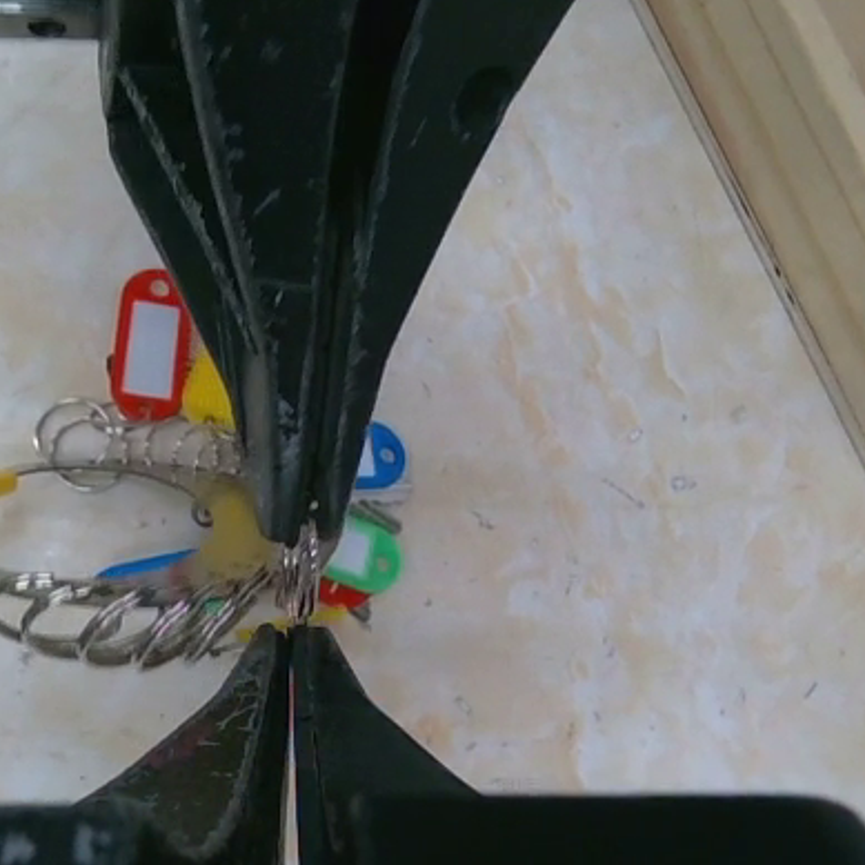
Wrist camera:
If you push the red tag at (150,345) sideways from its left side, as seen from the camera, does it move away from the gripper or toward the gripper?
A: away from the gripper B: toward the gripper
B
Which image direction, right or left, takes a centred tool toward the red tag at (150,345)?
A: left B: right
A
